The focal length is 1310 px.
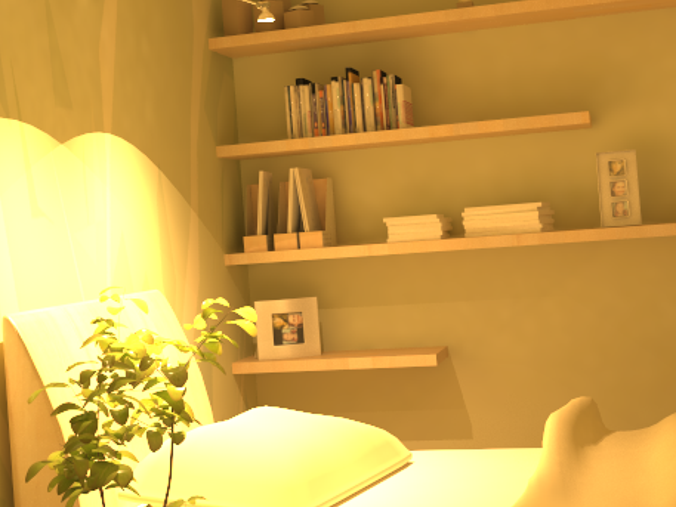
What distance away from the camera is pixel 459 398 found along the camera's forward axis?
16.2 ft

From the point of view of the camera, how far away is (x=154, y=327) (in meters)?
3.75

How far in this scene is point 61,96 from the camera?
347 cm

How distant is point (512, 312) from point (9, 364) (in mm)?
2378

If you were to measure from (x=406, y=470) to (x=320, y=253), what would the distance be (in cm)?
137

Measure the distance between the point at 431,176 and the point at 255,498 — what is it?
2.21 m

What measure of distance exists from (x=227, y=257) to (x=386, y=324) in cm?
67

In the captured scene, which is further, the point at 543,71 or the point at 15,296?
the point at 543,71

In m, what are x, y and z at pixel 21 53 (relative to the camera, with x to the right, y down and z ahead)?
(-0.80, -0.50, 3.25)

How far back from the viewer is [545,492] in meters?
2.82

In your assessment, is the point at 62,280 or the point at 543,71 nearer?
the point at 62,280

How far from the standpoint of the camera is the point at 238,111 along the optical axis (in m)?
5.10

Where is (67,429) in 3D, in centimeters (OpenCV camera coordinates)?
(-62, 40, 297)

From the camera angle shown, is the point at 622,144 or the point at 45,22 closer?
the point at 45,22

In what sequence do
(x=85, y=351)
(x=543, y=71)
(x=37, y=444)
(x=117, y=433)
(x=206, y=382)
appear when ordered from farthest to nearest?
(x=543, y=71), (x=206, y=382), (x=85, y=351), (x=37, y=444), (x=117, y=433)

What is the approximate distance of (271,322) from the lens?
4846 millimetres

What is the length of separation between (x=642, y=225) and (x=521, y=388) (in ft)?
2.52

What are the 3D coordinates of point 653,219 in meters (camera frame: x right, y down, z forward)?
(1.12, -0.12, 4.78)

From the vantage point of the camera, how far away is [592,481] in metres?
3.05

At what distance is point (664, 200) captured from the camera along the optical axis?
4.77 metres

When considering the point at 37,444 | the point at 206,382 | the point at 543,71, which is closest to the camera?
the point at 37,444

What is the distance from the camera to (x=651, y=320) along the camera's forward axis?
480 cm

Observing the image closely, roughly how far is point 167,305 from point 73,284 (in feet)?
1.69
